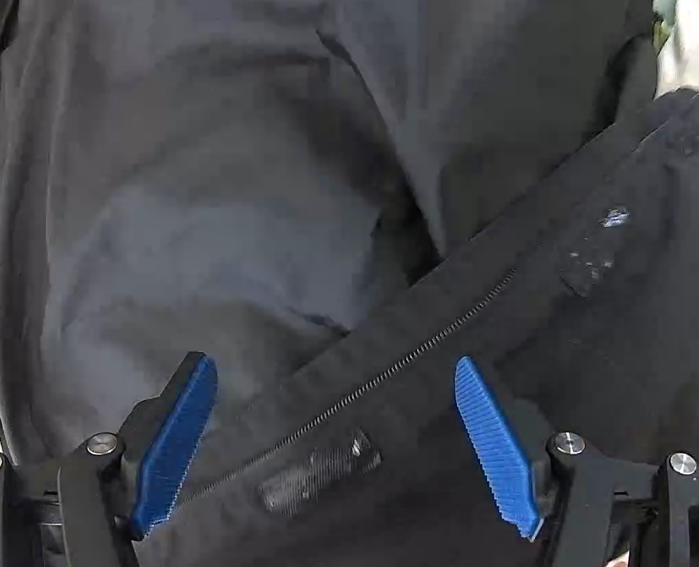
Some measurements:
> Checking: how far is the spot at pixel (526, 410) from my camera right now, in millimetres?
88
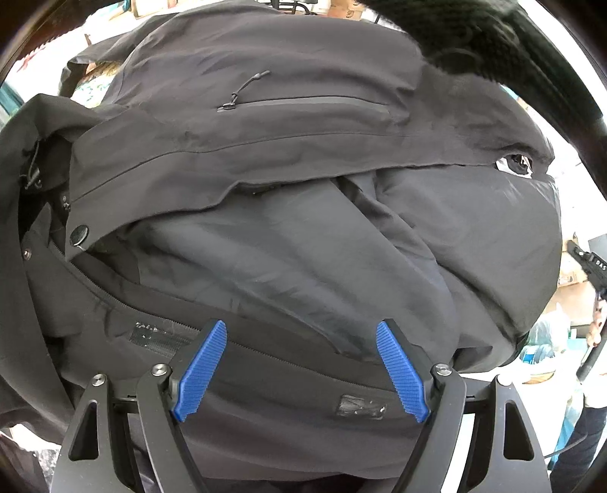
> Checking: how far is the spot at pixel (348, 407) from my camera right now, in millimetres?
100
